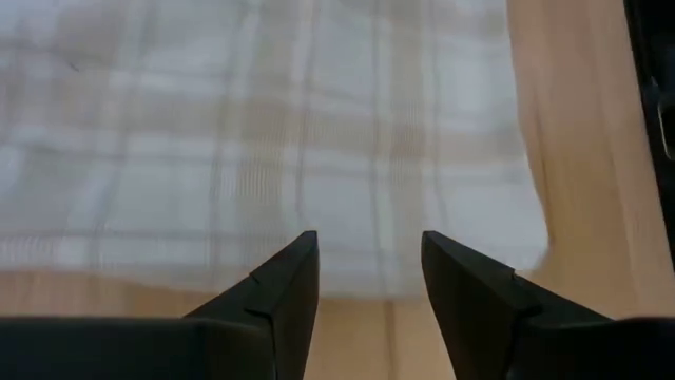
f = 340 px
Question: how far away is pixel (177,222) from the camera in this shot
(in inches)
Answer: Depth: 5.3 in.

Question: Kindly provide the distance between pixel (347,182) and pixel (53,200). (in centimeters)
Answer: Best guess: 11.4 cm.

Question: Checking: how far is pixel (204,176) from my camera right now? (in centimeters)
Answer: Maybe 14.1 cm.

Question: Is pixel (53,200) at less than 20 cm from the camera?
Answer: Yes

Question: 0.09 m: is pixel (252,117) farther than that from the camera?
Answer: Yes

